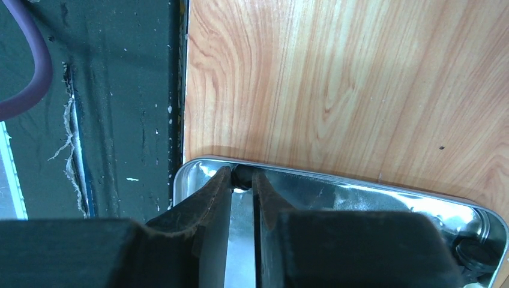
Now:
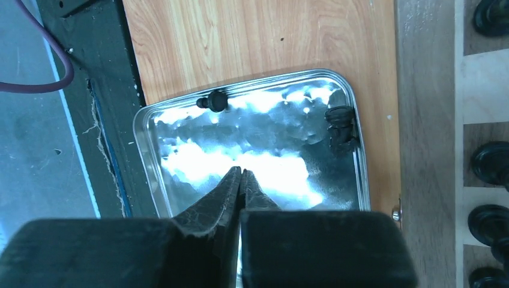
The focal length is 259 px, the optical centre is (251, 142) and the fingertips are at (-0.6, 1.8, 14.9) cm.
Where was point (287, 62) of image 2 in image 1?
[433, 174]
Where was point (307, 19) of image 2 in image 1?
[485, 140]
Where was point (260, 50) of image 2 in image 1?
[406, 147]
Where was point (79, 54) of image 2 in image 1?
[54, 13]
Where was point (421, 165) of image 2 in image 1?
out of view
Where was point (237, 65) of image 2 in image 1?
[365, 151]
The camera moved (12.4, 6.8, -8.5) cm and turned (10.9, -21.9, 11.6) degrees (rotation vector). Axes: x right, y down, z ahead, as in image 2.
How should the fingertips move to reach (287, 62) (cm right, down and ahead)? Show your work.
Same point in image 1: (433, 174)
Lens distortion: small
With the camera's turn undone = (433, 174) rotated by (-10.9, 21.9, -11.6) degrees = (675, 183)
Shift in x = 675 - 287 = 388 px
Pixels from centre = 675 - 251 = 424 px
Depth = (focal length * move right - pixels from centre * move ahead) / shift = (259 * 12.4 - 424 * (-8.5)) / 388 = (3211.6 - (-3604)) / 388 = 6815.6 / 388 = 17.6 cm
Right of the camera = (x - centre x) * depth / focal length = (287 - 251) * 17.6 / 259 = 2.4 cm
Down from the camera = (y - centre y) * depth / focal length = (62 - 142) * 17.6 / 259 = -5.4 cm
Offset = (right, down, depth) - fingertips = (2.4, -5.4, 17.6) - (-0.6, 1.8, 14.9) = (3.0, -7.2, 2.7) cm
Between the fingers? no
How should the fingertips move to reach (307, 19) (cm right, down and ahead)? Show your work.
Same point in image 1: (485, 140)
Lens distortion: small
With the camera's turn undone = (485, 140) rotated by (-10.9, 21.9, -11.6) degrees = (775, 111)
Shift in x = 775 - 307 = 468 px
Pixels from centre = 775 - 251 = 524 px
Depth = (focal length * move right - pixels from centre * move ahead) / shift = (259 * 12.4 - 524 * (-8.5)) / 468 = (3211.6 - (-4454)) / 468 = 7665.6 / 468 = 16.4 cm
Right of the camera = (x - centre x) * depth / focal length = (307 - 251) * 16.4 / 259 = 3.5 cm
Down from the camera = (y - centre y) * depth / focal length = (19 - 142) * 16.4 / 259 = -7.8 cm
Offset = (right, down, depth) - fingertips = (3.5, -7.8, 16.4) - (-0.6, 1.8, 14.9) = (4.1, -9.6, 1.5) cm
Between the fingers? no
